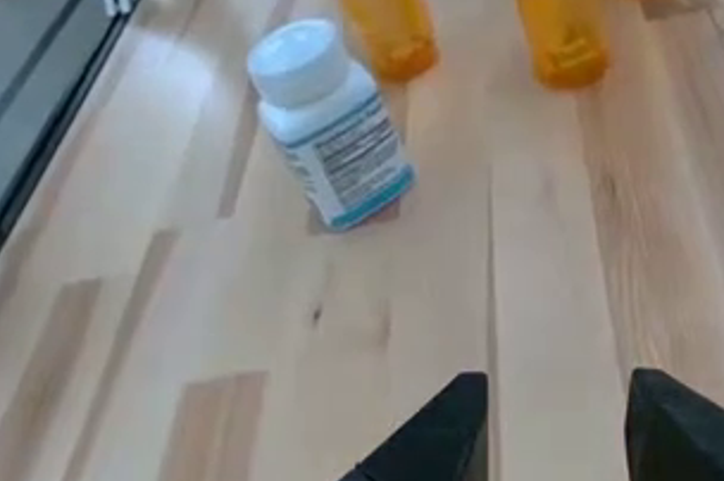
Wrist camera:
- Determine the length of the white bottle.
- 8.9 centimetres
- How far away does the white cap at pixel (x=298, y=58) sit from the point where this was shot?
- 30.8 centimetres
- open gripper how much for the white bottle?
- 4.8 centimetres
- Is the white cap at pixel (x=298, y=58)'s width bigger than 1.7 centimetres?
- yes
